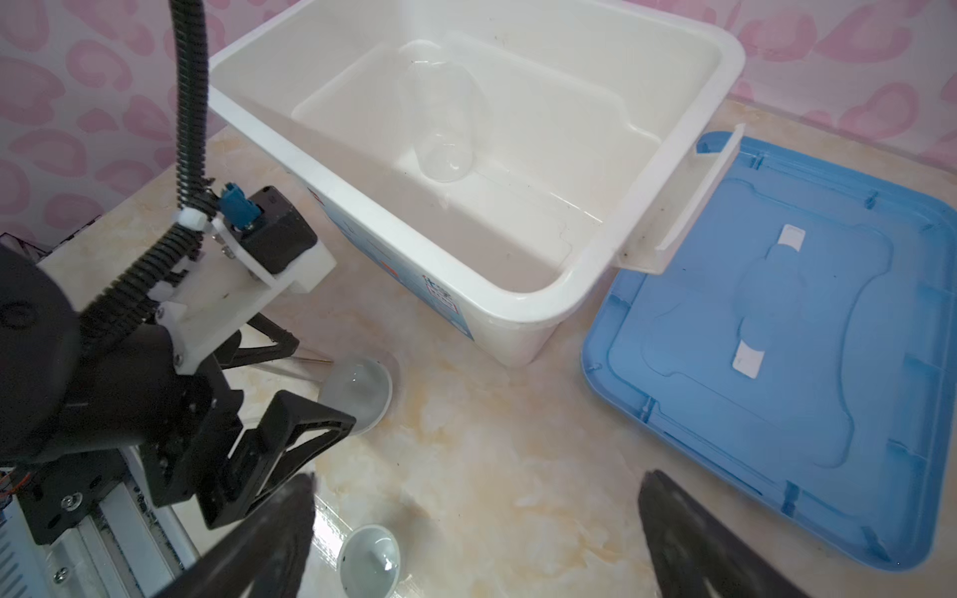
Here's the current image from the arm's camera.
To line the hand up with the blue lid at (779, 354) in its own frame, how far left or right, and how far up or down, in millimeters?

260 millimeters to the right, 79 millimeters down

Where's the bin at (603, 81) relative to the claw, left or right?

right

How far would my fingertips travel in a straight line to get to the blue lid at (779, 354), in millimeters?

321 millimeters

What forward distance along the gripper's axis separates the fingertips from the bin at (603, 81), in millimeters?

252 millimeters

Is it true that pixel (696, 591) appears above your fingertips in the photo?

no

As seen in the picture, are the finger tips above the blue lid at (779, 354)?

no

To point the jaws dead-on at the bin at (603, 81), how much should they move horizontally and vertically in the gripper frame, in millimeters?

106 millimeters to the right, 113 millimeters up

